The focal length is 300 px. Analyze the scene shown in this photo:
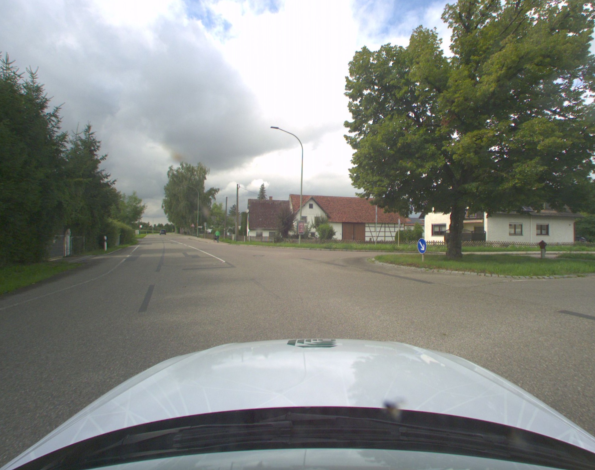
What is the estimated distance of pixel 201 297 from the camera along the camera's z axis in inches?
266

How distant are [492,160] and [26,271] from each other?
66.5ft

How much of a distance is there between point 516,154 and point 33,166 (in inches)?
798

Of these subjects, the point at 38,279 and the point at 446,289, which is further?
the point at 38,279

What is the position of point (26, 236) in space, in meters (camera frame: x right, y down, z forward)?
(-11.60, 0.07, 13.17)

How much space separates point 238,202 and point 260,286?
3691cm

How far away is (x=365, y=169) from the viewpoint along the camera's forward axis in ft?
46.1

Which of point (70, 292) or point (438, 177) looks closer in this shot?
point (70, 292)

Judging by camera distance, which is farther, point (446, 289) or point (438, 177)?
point (438, 177)

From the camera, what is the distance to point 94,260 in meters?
17.1

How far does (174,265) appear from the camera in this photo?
13307mm

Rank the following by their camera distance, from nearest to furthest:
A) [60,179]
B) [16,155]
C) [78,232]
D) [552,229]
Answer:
[16,155]
[60,179]
[78,232]
[552,229]

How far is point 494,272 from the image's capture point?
9.49 meters

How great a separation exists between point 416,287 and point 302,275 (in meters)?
3.67

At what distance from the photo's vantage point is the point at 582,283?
7.77 meters

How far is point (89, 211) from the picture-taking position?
69.2 feet

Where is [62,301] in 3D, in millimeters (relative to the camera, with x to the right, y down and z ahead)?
(-5140, 1429, 6738)

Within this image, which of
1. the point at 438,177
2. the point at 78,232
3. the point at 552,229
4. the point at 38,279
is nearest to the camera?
the point at 38,279

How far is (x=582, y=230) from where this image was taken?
38.3m

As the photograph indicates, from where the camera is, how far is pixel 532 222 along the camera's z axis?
3092 centimetres

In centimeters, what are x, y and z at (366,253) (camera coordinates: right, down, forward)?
(479, 123, 2036)

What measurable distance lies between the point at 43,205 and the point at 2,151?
12.7 feet

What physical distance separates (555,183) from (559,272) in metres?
5.69
